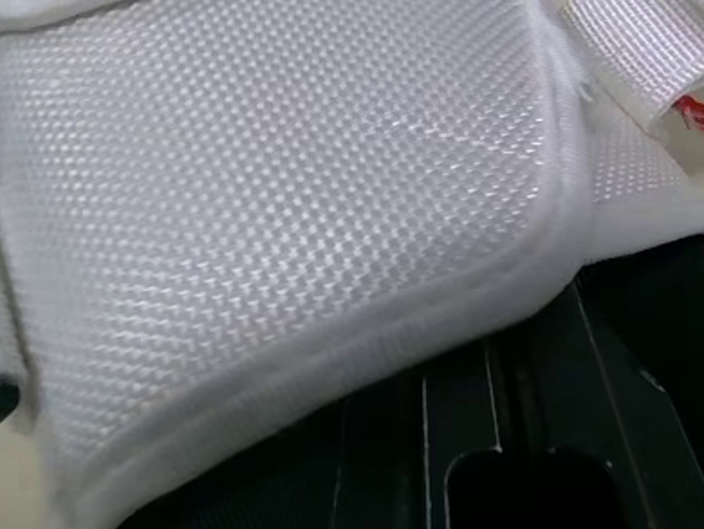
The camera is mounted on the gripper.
Depth reading at the point at (114, 188) (inches)? Number only.
2.8
how far the point at (426, 226) from the point at (170, 212)
I need it in inches. Number only.
1.0
Does the point at (535, 356) lie farther from the camera than the point at (632, 161)?
no
Give me the depth of the point at (170, 212). I need it in inches. Number only.
2.7
Estimate how far from the lens the point at (354, 82) is. I need it in inches. Number only.
2.8
